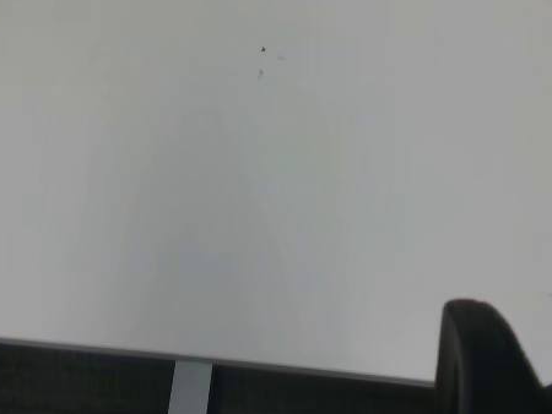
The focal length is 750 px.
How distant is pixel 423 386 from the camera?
0.473 meters

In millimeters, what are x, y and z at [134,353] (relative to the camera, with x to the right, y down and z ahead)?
(-90, 93, 478)

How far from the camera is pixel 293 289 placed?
48.7 centimetres

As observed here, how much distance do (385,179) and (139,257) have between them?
6.91 inches

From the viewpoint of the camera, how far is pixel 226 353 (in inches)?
18.54

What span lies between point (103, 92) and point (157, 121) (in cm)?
4.8

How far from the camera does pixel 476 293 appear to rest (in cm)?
48.7

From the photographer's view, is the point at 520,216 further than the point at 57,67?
No

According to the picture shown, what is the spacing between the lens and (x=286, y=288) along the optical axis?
487 millimetres

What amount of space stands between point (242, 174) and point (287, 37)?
0.395 ft

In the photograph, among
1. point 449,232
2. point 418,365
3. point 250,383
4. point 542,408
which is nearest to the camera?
point 542,408

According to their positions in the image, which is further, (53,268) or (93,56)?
(93,56)

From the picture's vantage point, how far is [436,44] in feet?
1.848

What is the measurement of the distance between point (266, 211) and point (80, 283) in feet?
0.429

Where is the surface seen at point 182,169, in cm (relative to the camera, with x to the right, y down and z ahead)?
(-6.5, -2.6, 52.0)

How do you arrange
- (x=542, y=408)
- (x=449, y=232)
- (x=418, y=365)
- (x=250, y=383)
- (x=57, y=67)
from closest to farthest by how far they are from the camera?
(x=542, y=408) < (x=418, y=365) < (x=449, y=232) < (x=57, y=67) < (x=250, y=383)

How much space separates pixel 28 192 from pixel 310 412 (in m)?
0.876

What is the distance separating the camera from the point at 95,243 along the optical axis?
0.498 metres

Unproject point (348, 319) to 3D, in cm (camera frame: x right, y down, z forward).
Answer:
(4.6, 7.1, 48.0)

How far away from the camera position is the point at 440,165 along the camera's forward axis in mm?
523

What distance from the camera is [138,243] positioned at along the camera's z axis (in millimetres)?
499

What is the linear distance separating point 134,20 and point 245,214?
18.4cm

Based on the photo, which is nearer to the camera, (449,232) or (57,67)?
(449,232)
